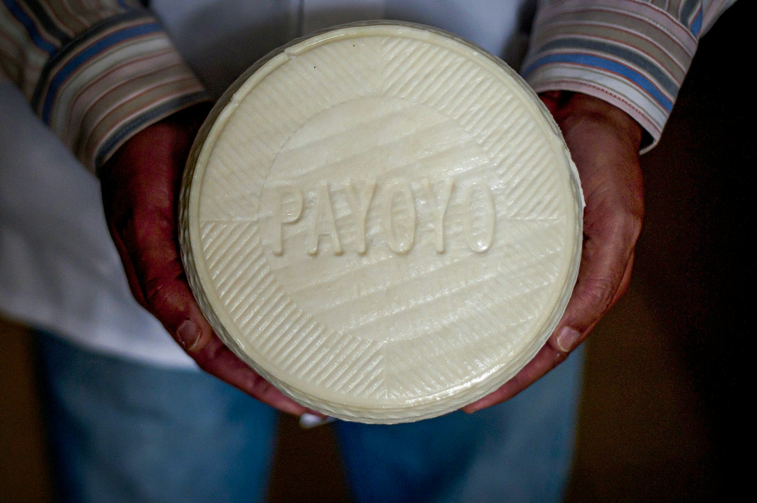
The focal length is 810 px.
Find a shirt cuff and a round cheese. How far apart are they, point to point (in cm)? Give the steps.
Shirt cuff: pixel (113, 85), depth ≈ 42.9 cm
Round cheese: pixel (383, 221), depth ≈ 39.3 cm
Offset in the image plane ≈ 16.1 cm
Depth offset = 42.9 - 39.3 = 3.6 cm
Total distance = √(offset in the image plane² + depth offset²) = √(16.1² + 3.6²) = 16.5 cm
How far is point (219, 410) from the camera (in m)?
0.581
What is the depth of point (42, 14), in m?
0.432
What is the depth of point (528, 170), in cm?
39.5
